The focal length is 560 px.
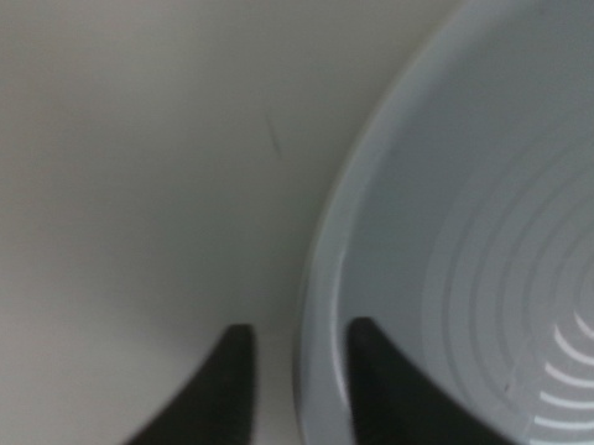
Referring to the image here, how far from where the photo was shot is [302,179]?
12.2cm

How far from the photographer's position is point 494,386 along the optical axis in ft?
0.489

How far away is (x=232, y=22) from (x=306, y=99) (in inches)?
0.85

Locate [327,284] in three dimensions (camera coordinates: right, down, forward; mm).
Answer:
(7, 15, 131)

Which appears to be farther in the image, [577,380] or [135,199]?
[577,380]

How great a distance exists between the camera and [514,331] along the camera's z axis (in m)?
0.147

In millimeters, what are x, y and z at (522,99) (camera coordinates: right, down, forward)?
(52, -29, 131)

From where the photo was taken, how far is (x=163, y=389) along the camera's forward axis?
0.415 ft

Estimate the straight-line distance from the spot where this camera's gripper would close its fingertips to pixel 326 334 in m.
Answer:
0.016

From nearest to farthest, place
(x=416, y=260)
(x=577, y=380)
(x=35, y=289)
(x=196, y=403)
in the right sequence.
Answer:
(x=196, y=403)
(x=35, y=289)
(x=416, y=260)
(x=577, y=380)

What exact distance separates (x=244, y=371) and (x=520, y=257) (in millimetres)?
80

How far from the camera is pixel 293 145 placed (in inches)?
4.73

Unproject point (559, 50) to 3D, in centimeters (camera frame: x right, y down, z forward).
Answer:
(6.0, -4.0, 13.0)

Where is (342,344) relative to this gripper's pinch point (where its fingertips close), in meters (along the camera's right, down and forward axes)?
(0.009, -0.002, 0.016)

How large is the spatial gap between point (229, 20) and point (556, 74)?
77mm

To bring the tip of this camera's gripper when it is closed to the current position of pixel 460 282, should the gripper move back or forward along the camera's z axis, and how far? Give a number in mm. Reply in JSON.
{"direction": "forward", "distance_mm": 20}

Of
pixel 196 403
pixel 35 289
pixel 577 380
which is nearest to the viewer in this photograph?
pixel 196 403

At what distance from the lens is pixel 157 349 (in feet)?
0.405

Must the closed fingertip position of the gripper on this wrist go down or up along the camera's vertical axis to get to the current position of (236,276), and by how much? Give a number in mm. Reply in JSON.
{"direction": "up", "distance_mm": 19}

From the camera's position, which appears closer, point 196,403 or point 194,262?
point 196,403

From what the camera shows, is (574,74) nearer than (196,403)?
No

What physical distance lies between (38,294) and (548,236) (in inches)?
4.72

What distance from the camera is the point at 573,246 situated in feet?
0.476

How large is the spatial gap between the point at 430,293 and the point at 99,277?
0.077 m

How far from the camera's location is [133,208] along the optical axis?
11.4cm

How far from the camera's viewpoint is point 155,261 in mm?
118
